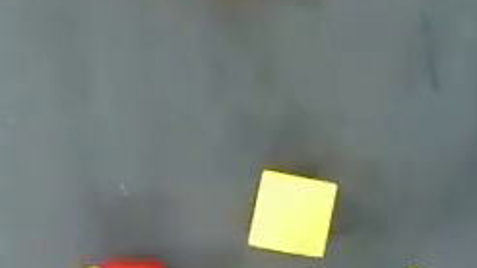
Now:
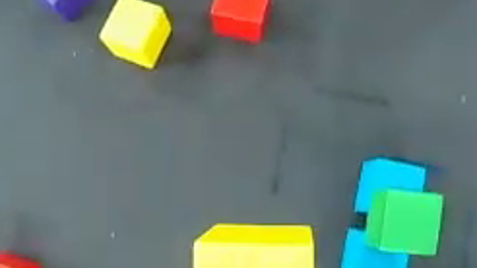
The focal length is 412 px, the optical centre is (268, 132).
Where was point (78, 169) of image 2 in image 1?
[193, 119]
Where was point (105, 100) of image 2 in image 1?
[207, 27]
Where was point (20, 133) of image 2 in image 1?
[95, 97]
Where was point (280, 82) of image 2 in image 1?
out of view
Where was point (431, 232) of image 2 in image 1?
out of view
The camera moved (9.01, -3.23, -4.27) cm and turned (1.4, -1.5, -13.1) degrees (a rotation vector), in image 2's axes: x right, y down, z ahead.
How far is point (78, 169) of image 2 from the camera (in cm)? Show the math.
Match in image 1: (193, 119)
Lens distortion: too large to triangulate
Depth by eye ≈ 23.8 cm
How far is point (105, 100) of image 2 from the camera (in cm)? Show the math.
Match in image 1: (207, 27)
Lens distortion: too large to triangulate
Depth by eye ≈ 24.6 cm
